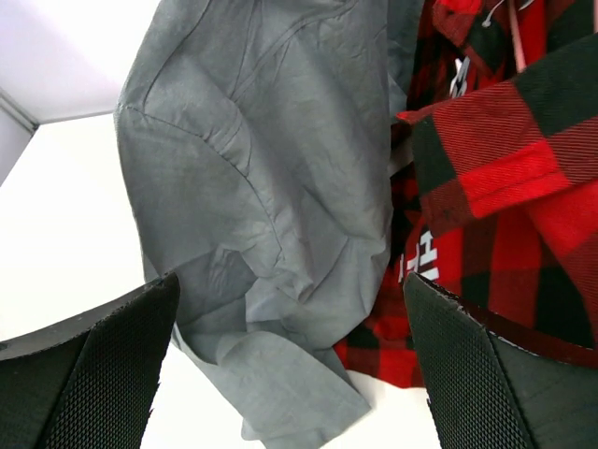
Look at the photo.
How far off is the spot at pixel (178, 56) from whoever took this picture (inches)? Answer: 8.9 inches
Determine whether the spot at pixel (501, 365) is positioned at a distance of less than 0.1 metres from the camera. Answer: Yes
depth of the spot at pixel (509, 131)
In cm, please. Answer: 13.7 centimetres
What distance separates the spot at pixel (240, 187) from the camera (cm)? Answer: 28.1 centimetres
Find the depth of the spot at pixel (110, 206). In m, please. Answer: 0.690 metres
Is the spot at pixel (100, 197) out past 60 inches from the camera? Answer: No
